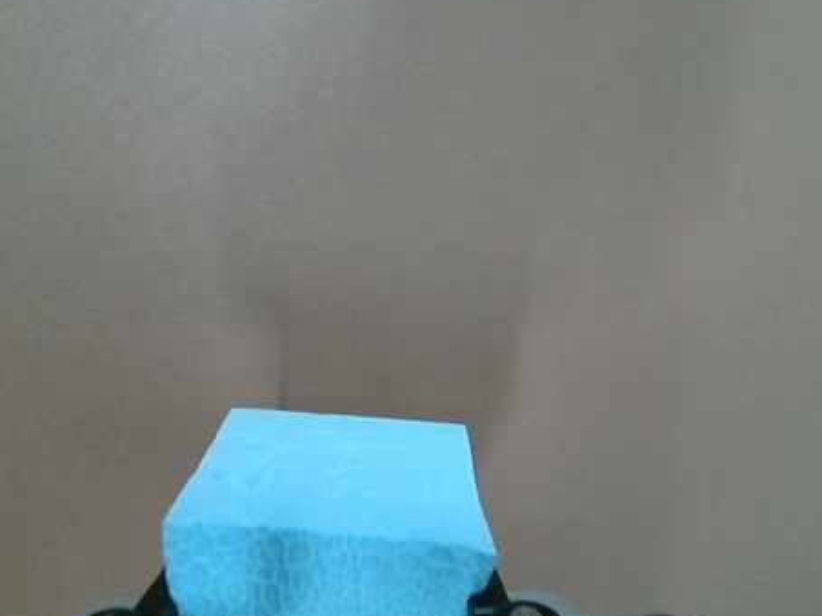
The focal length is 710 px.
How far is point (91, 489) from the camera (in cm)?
21.8
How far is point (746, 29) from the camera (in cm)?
20.4
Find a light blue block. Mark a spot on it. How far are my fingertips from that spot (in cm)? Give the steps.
Where the fingertips would meet: pixel (334, 553), depth ~ 16.4 cm
Light blue block: pixel (330, 544), depth ~ 11.9 cm
Forward = object depth - fingertip depth = 11.9 - 16.4 = -4.5 cm
Right of the fingertips ~ 0.2 cm
Down from the fingertips ~ -1.8 cm
Straight-line distance = sqrt(forward**2 + right**2 + down**2) = sqrt((-4.5)**2 + 0.2**2 + (-1.8)**2) = 4.9 cm
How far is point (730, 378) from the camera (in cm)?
22.0
